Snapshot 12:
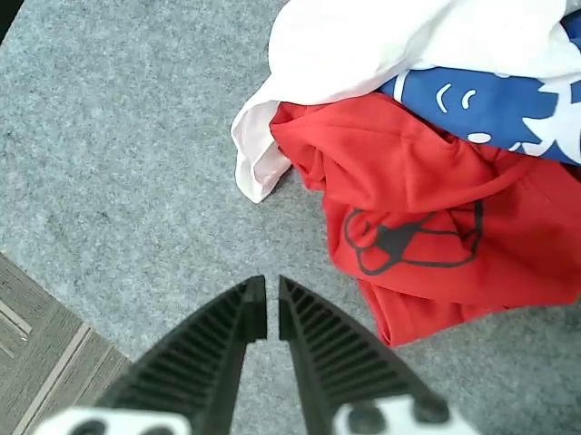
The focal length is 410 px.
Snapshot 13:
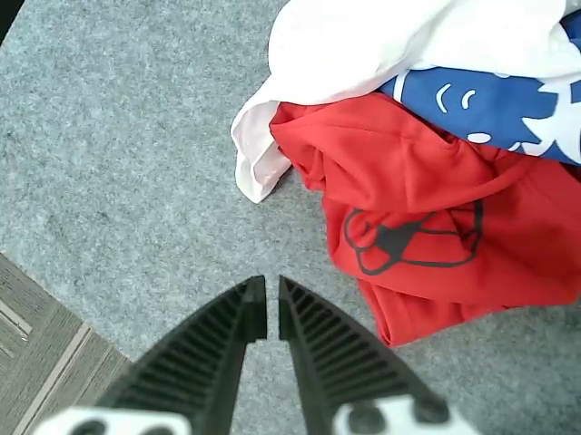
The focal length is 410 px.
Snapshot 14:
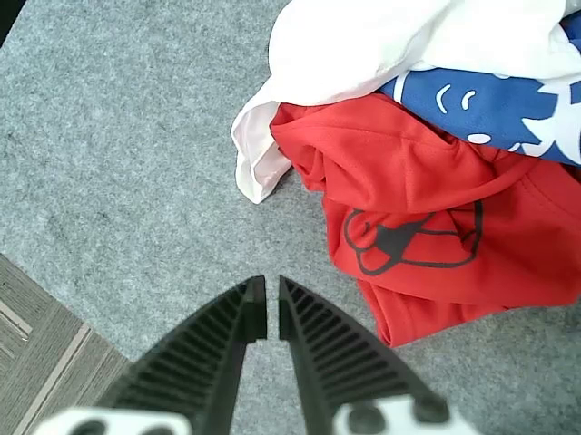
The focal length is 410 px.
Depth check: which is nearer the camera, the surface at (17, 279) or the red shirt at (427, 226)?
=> the red shirt at (427, 226)
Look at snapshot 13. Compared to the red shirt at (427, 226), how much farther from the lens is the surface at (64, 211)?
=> 7.8 cm
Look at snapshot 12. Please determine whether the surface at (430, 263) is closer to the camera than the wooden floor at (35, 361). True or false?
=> true
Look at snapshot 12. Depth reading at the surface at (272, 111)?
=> 23.5 cm
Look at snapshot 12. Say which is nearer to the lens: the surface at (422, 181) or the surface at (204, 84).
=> the surface at (422, 181)
